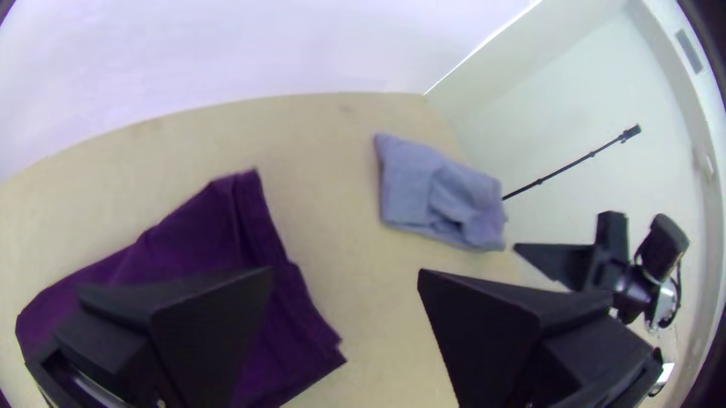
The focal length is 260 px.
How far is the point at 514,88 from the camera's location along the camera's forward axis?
1.318m

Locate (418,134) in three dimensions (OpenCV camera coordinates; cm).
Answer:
(15.0, -15.1, 50.2)

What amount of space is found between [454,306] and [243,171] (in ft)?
0.872

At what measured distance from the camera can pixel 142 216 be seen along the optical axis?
8.07 inches

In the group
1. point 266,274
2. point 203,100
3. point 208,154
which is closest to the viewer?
point 266,274

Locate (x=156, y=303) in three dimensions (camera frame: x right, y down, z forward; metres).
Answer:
(-0.043, 0.022, 0.045)

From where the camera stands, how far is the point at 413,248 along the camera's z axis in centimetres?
37.6

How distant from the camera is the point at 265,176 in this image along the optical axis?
0.296 metres

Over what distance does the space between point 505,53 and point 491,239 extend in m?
0.996

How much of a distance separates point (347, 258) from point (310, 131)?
7.26 inches

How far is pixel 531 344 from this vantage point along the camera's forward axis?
4.4 cm

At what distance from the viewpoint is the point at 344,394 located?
0.242m

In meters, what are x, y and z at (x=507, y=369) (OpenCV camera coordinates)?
(0.044, 0.043, 0.050)

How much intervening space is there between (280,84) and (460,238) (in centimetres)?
46.5

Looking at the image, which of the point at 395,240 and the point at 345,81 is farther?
the point at 345,81

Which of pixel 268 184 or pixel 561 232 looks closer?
pixel 268 184

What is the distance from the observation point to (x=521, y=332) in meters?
0.048

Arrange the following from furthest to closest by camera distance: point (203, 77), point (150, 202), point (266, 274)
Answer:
1. point (203, 77)
2. point (150, 202)
3. point (266, 274)

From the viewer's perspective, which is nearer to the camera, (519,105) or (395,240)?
(395,240)

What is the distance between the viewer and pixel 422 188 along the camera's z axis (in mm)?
365

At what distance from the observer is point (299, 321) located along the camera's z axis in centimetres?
24.7

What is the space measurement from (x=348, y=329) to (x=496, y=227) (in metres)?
0.358

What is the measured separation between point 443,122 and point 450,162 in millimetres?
232
